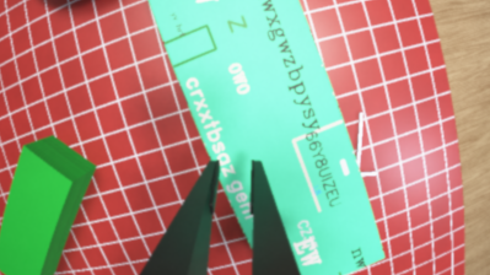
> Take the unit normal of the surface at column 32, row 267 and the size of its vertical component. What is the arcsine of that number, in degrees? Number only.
90
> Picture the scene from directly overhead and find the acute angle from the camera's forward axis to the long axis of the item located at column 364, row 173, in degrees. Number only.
1
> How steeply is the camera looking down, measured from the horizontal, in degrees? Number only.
79
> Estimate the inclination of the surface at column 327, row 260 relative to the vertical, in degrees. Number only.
90
